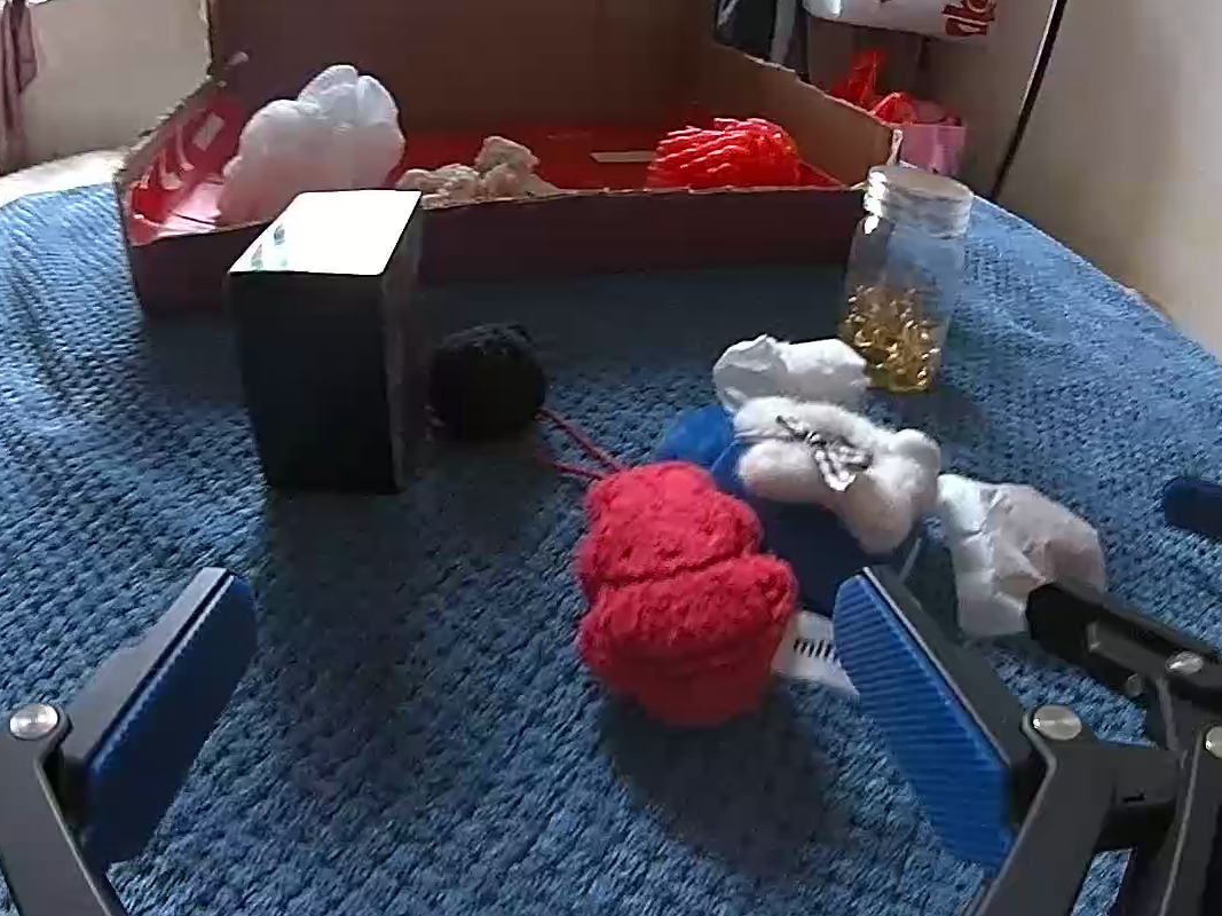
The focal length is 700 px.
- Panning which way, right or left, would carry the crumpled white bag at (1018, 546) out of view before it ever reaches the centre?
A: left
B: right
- A
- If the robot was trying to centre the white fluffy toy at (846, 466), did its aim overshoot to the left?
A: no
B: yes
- B
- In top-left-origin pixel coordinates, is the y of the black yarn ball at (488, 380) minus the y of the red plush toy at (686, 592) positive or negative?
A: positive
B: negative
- B
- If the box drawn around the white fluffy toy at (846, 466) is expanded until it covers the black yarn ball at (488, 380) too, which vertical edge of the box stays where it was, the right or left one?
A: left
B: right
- B
